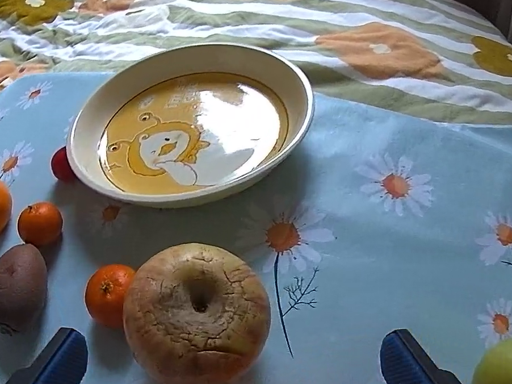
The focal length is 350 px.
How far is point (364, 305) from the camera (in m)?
0.196
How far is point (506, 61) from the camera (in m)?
0.594
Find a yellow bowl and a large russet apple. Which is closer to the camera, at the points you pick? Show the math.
Yellow bowl: pixel (302, 96), depth ≈ 25.5 cm
Large russet apple: pixel (197, 315), depth ≈ 14.8 cm
Comparison: 14.8 < 25.5
Closer to the camera: large russet apple
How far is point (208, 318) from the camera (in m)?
0.148
